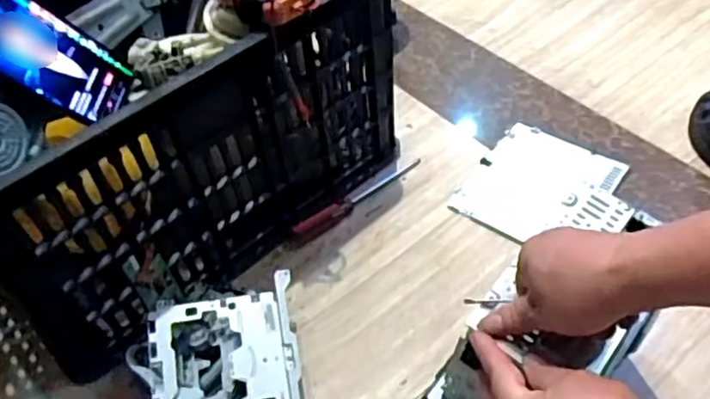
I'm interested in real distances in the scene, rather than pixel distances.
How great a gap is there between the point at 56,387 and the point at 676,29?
3.208 ft

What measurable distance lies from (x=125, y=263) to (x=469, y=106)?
0.516m

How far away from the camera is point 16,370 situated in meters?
0.750

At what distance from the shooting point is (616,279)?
38.9 cm

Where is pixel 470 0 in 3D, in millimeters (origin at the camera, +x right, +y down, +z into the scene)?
(194, -335, 1126)

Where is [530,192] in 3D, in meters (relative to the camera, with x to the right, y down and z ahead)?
(0.218, -0.009, 0.831)

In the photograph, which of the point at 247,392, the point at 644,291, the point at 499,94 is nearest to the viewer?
the point at 644,291

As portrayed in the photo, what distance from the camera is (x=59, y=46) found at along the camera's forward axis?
0.616 m

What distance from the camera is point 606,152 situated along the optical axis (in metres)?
0.864

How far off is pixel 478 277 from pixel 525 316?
0.303 m

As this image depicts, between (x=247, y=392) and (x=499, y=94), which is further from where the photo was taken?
(x=499, y=94)

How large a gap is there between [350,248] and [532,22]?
20.11 inches

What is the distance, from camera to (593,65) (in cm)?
97.7

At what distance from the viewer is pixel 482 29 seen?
1068 mm

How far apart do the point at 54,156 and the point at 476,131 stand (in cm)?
55.5

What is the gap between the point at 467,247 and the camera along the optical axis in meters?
0.784

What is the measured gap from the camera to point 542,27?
41.41 inches

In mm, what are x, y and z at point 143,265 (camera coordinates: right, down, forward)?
(-213, 66, 674)

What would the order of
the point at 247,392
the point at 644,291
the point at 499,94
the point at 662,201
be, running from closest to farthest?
the point at 644,291 < the point at 247,392 < the point at 662,201 < the point at 499,94

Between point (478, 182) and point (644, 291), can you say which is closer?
point (644, 291)

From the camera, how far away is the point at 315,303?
759mm

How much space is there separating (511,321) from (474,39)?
677mm

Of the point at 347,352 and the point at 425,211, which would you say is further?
the point at 425,211
